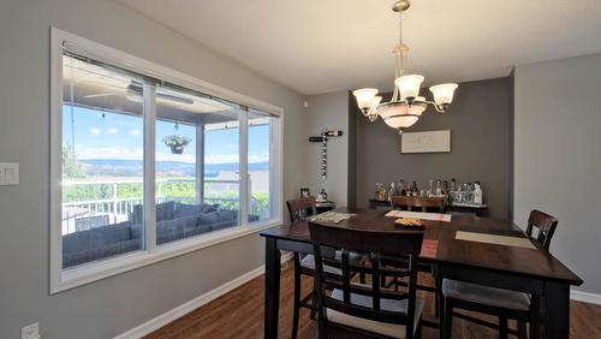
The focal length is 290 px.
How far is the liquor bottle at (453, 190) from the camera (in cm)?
369.7
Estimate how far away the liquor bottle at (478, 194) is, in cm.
354.1
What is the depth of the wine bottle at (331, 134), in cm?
416.0
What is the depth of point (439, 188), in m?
3.824
